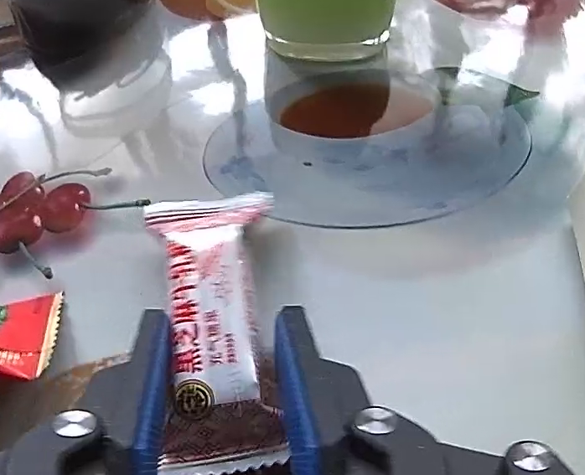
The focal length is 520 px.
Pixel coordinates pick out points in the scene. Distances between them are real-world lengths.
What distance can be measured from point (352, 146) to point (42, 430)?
0.124 metres

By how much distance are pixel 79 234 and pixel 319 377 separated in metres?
0.091

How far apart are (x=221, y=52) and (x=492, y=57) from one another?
107 millimetres

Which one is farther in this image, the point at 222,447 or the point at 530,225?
the point at 530,225

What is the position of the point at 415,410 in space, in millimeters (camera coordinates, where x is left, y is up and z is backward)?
(-31, -43, -121)

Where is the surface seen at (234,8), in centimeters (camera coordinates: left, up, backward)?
(2.3, 9.7, -20.3)

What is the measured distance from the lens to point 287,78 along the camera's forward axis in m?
0.179

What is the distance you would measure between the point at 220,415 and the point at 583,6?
235mm

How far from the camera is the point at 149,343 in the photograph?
10.4 centimetres

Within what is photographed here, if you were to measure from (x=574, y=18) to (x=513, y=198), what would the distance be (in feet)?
0.382

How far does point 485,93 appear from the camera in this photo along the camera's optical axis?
173mm

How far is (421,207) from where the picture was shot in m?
0.150

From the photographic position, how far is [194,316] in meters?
0.117

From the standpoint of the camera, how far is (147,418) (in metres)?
0.082

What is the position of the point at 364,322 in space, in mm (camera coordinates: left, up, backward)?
(-19, -22, -133)

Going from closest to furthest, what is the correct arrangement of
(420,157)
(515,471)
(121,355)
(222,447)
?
(515,471) < (222,447) < (121,355) < (420,157)

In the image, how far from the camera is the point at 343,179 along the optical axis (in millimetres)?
156

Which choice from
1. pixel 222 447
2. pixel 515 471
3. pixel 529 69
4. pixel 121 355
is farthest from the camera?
pixel 529 69

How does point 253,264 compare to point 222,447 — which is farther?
point 253,264

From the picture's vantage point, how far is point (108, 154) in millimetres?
164

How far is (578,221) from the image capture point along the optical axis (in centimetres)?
13.6

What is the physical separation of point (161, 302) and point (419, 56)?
129mm

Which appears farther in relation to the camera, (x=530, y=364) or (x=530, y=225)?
(x=530, y=225)
